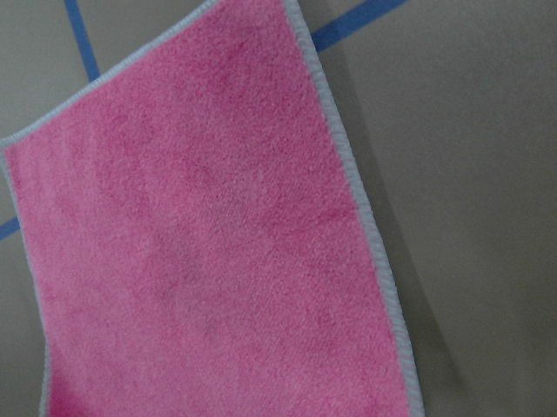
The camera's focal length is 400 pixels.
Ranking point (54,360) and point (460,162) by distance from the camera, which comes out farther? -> Point (54,360) is farther.
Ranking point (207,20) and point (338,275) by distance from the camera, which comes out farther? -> Point (207,20) is farther.
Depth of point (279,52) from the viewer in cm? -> Close to 19 cm.
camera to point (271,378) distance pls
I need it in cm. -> It's 20 cm away.
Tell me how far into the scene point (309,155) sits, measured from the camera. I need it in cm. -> I'd say 19 cm.
